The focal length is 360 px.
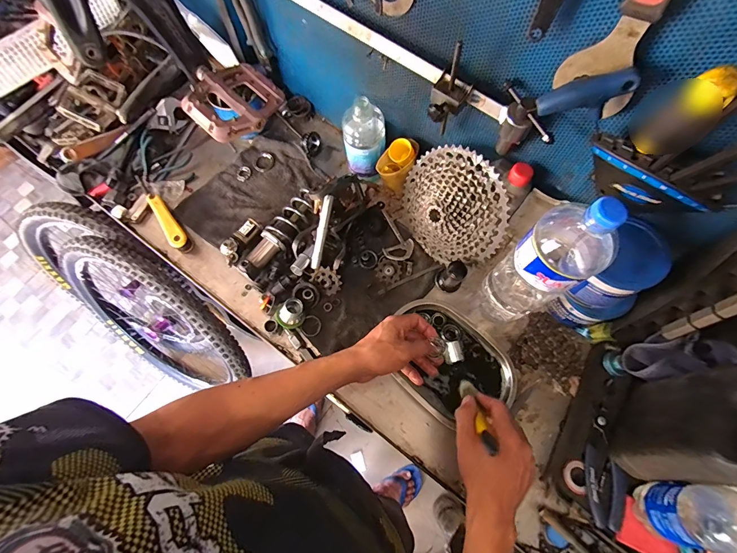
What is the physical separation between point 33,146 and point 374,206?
0.756 meters

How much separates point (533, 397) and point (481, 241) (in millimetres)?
267

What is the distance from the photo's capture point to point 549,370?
0.583 m

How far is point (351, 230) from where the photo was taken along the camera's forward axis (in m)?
0.658

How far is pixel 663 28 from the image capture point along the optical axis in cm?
31.7

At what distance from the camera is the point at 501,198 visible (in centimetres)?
52.2

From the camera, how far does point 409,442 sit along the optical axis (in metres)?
0.554

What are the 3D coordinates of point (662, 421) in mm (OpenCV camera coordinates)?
(362, 178, 441)

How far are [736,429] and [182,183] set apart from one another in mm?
884

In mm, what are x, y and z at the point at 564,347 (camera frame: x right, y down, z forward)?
(322, 118, 589)

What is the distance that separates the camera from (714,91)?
0.255 m

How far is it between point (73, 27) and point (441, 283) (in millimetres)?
580

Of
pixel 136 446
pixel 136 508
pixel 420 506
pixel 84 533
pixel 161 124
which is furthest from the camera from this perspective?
pixel 420 506

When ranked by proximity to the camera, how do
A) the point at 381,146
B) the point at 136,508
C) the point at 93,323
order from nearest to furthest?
the point at 136,508 → the point at 381,146 → the point at 93,323

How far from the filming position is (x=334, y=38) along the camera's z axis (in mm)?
567

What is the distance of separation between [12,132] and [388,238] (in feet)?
2.477

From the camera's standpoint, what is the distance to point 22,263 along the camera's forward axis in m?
1.570

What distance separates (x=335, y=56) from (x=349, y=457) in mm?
1216

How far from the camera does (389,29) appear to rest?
0.482m

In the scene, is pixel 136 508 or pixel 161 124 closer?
pixel 136 508

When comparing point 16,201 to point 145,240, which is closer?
point 145,240

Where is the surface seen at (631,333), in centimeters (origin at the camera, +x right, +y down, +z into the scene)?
(40.8, 8.8, 55.4)
